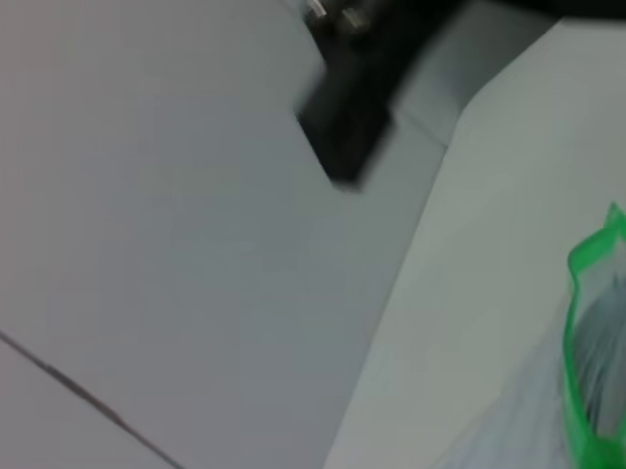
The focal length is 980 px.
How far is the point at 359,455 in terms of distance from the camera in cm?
53.7

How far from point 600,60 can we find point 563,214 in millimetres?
171

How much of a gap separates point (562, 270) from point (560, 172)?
0.108 m

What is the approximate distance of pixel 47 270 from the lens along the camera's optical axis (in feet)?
1.694

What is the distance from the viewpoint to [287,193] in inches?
25.97

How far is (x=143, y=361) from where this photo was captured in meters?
0.526

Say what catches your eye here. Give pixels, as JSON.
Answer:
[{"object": "zipper", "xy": [620, 345]}]

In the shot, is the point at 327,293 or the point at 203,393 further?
the point at 327,293

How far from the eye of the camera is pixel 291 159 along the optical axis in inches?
26.75

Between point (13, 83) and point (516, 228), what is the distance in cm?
29.7

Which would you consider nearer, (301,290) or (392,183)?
(301,290)

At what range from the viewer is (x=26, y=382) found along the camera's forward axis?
1.578ft

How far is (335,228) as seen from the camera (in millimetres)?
673

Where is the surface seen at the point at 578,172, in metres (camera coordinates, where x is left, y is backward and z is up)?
(-0.149, -0.551, 0.035)

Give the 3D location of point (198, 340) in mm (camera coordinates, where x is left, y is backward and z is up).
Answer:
(64, -556, -60)

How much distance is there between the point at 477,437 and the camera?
42.9 cm

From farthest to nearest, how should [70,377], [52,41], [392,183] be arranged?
[392,183] → [52,41] → [70,377]
